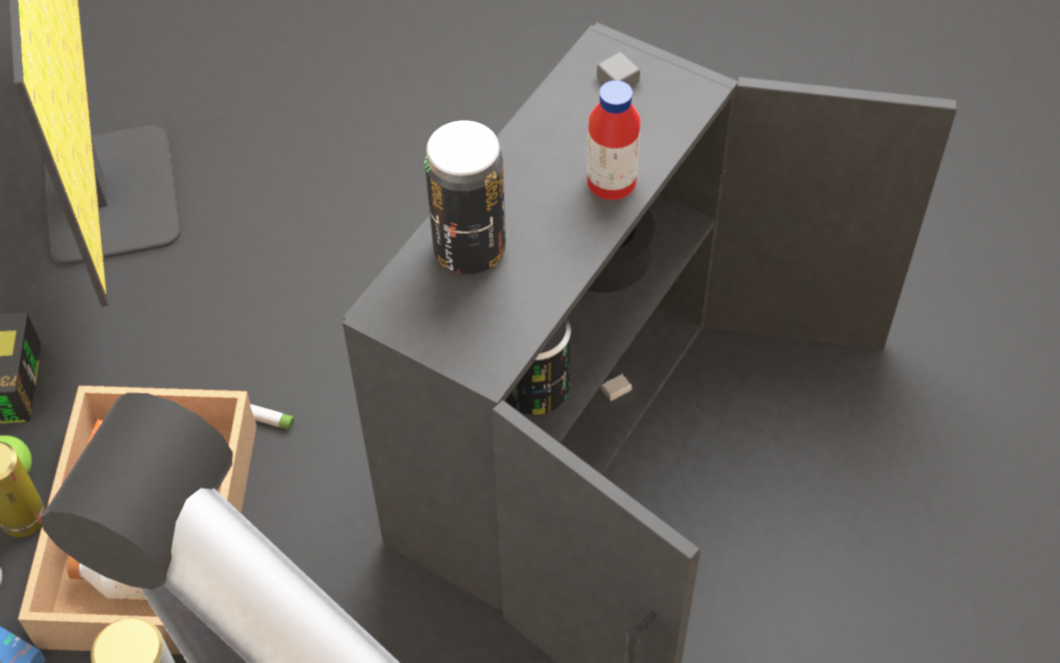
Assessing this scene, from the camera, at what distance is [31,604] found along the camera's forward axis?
167.2 cm

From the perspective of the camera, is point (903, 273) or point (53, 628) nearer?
point (53, 628)

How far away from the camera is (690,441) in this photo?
1.870 meters

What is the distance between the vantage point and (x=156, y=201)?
2087 millimetres

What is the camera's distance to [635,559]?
137.5cm

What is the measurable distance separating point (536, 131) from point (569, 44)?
722 millimetres

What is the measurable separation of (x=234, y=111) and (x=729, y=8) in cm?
74.3

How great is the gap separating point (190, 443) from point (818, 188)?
0.833 meters

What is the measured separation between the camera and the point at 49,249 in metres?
2.054

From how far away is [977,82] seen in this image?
221.5cm

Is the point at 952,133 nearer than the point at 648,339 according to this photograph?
No

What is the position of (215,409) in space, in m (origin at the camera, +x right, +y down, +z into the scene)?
(-0.374, 0.093, 1.848)

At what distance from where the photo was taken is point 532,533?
4.949 ft

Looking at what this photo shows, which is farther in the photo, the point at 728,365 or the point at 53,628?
the point at 728,365

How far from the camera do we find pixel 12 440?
5.974ft

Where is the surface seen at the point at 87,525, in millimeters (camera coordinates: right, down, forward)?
(-322, 141, 1129)

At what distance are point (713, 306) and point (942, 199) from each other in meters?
0.394
